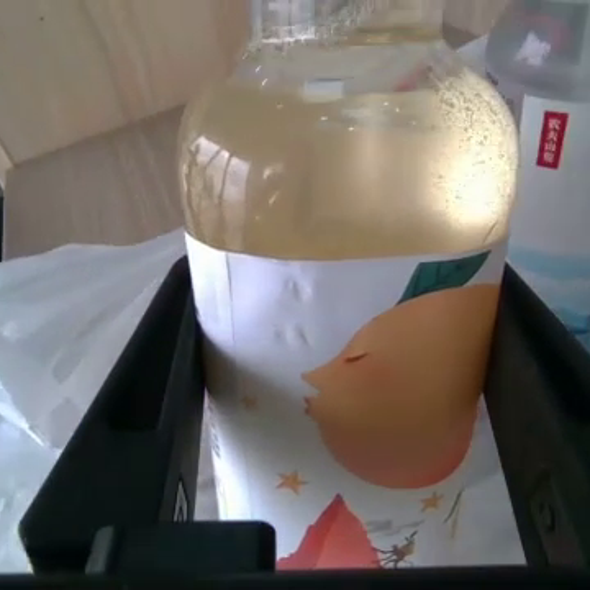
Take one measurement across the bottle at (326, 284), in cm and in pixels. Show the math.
Actual size: about 5.5 cm
Opposite edges: (194, 284), (499, 284)
Size in pixels = 499 - 194 = 305 px
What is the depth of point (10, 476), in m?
0.132
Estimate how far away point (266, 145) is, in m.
0.084
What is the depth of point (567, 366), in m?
0.087
